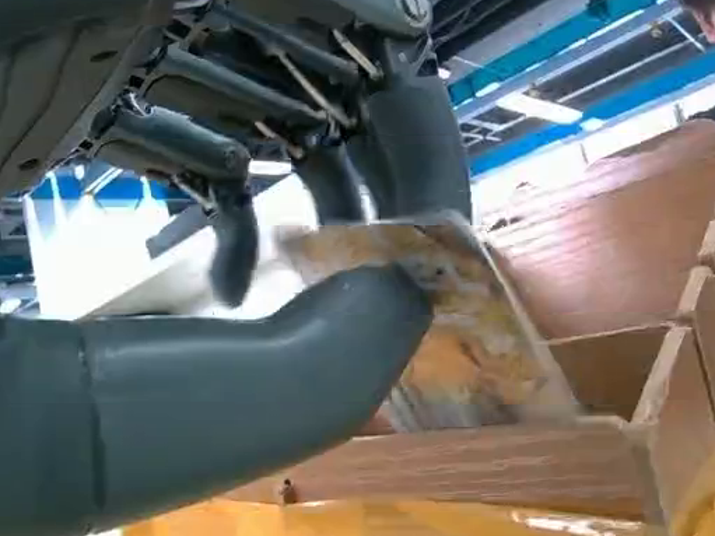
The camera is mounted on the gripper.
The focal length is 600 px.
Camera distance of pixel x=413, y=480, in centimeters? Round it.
15 cm.
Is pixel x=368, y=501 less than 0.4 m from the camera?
yes
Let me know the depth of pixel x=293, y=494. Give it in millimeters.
I'd say 179 mm.
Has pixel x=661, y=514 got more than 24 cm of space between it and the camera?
no
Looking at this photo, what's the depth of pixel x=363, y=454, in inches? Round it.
Pixel x=363, y=454 sits about 6 in away.
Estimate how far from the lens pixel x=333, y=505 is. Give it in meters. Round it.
Around 0.17 m.
